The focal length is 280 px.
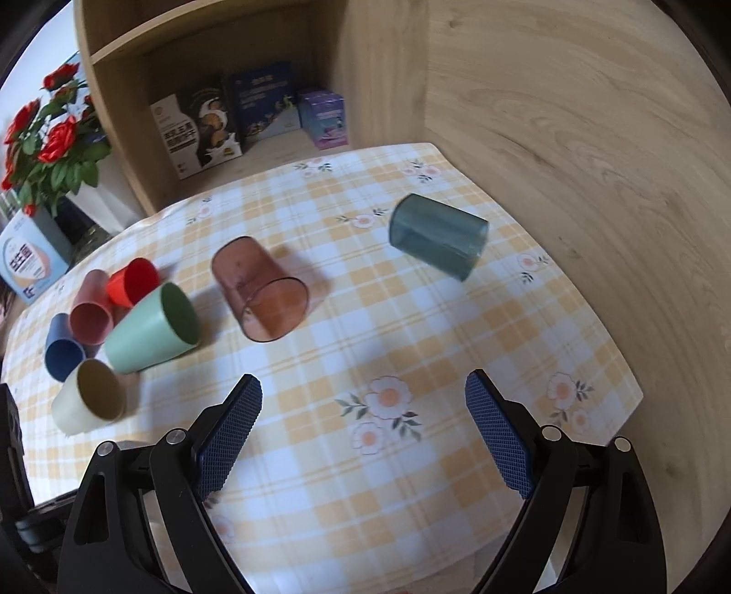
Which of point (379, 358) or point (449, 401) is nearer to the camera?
point (449, 401)

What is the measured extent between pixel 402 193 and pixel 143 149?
1.608 ft

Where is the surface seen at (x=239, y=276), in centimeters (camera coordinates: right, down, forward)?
(-10.7, -2.5, 23.4)

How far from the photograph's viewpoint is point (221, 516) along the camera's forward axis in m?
0.167

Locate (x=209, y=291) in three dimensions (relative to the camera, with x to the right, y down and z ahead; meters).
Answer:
(-0.180, -0.015, 0.306)

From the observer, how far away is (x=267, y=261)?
23.9 centimetres

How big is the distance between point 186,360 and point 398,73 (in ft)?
1.760

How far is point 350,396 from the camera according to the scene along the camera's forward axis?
0.231 meters

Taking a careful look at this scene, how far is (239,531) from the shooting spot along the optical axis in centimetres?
16.1

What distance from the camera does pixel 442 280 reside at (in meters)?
0.296

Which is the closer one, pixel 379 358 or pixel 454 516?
pixel 454 516

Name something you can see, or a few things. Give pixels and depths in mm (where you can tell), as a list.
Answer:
- wooden shelf (228, 92): 464 mm
- wooden wall (594, 182)
- cloth (365, 329): 267 mm

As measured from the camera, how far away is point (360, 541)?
6.26 inches

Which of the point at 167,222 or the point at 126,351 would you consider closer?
the point at 126,351

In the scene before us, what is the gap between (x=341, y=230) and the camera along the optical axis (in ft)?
1.152

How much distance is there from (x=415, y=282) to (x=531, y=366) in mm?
150

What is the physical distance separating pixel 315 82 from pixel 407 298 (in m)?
0.669

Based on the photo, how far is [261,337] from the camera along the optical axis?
25.5 centimetres
